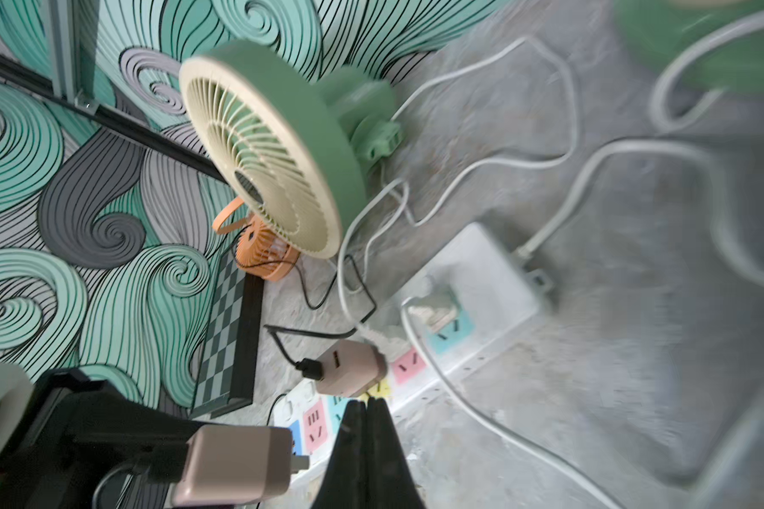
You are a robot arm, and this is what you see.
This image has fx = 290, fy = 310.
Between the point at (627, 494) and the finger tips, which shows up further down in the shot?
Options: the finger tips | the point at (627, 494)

the point at (627, 494)

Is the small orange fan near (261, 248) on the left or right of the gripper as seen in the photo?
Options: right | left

left

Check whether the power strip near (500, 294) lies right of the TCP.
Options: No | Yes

Yes

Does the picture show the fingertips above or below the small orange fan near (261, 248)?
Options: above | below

below

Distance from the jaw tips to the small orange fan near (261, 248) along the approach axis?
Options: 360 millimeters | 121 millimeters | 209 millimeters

360 millimeters

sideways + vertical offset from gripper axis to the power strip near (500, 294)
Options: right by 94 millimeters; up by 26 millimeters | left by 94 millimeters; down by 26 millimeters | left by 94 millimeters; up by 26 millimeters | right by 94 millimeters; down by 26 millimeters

right by 94 millimeters; down by 26 millimeters

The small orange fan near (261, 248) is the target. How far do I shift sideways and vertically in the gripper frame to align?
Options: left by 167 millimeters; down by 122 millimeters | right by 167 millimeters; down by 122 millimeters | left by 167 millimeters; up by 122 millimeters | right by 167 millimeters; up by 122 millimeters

left by 167 millimeters; down by 122 millimeters

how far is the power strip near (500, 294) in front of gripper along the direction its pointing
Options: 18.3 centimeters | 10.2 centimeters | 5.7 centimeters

10.2 centimeters

